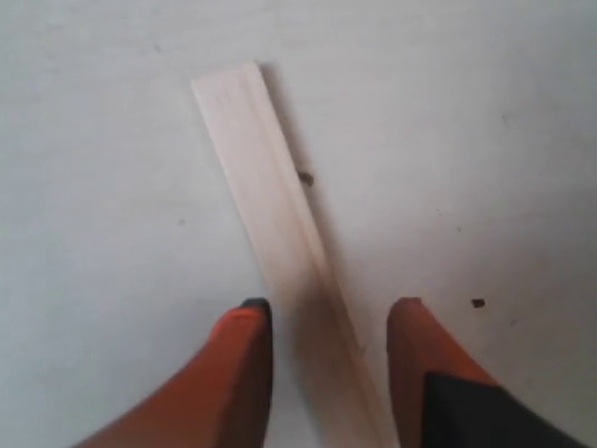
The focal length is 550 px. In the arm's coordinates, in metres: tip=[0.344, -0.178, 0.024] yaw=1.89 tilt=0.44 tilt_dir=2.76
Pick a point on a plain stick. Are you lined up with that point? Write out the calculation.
Plain stick: at (290, 261)
Spot straight below the gripper: (302, 306)
Error right in the picture ≈ -0.002 m
Error up in the picture ≈ 0.012 m
Picture right, in the arm's axes = (cos(yaw), sin(yaw)) = (cos(1.89), sin(1.89)) = (-0.314, 0.949)
Picture up, in the arm's axes = (-sin(yaw), cos(yaw)) = (-0.949, -0.314)
Move = error right × picture right + error up × picture up = -0.002 × (-0.314, 0.949) + 0.012 × (-0.949, -0.314) = (-0.011, -0.006) m
Target = tip + move = (0.344, -0.178) + (-0.011, -0.006) = (0.333, -0.184) m
Distance to move = √((-0.011)² + (-0.006)²) = 0.013 m
Lined up (within 0.02 m)? 0.013 < 0.02, so yes
